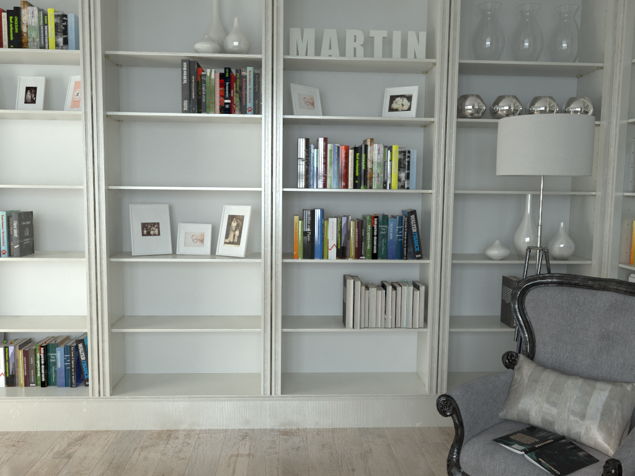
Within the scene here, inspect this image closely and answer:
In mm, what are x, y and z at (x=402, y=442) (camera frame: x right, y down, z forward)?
(471, 1131, 3035)

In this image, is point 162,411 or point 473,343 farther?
point 473,343

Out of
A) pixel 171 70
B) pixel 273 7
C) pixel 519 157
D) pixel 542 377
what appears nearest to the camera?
pixel 542 377

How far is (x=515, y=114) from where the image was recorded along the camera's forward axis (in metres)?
3.15

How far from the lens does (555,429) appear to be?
7.09 feet

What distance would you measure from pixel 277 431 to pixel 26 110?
2268mm

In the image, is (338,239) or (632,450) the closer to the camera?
(632,450)

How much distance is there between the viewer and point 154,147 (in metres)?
3.38

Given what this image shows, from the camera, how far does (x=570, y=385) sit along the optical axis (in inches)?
86.1

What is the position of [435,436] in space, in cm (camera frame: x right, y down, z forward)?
(67, 113, 312)

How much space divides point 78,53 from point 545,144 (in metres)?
2.46

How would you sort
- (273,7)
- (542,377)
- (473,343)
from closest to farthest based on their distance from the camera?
(542,377) → (273,7) → (473,343)

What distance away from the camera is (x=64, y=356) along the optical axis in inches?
128

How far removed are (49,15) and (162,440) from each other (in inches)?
96.5

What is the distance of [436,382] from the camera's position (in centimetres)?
322

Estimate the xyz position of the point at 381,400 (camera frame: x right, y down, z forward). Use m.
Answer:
(0.37, 0.95, 3.21)

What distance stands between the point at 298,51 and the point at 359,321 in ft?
5.26

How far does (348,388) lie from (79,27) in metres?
2.63

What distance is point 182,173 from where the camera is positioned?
3.41 m

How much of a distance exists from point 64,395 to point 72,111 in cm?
160

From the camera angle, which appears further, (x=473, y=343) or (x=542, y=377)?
(x=473, y=343)

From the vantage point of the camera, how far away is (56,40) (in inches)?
122

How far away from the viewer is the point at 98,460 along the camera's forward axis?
9.18 ft
